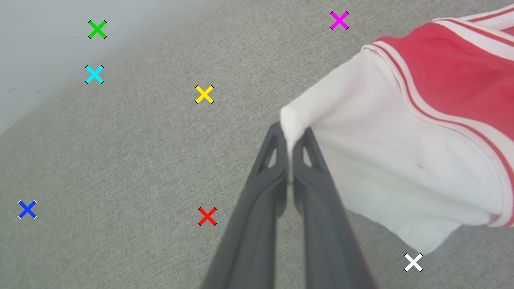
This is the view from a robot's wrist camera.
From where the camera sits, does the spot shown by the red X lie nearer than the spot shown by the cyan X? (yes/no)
yes

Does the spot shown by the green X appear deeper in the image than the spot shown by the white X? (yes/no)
yes

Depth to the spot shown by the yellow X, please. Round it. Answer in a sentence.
It's about 26 cm away.

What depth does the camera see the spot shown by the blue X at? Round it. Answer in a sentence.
That's 29 cm.

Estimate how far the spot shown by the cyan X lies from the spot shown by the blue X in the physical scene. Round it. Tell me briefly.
Around 14 cm.

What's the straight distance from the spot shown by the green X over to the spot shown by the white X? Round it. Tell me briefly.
About 49 cm.

